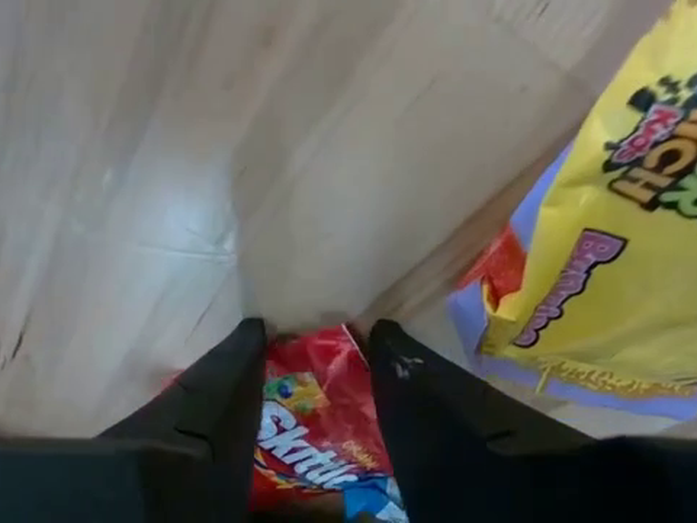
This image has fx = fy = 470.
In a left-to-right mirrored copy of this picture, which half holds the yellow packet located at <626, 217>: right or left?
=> Left.
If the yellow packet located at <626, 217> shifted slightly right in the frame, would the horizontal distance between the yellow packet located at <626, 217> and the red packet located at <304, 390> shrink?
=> No.
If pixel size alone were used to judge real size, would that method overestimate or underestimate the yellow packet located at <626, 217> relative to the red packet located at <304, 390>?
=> Overestimate.
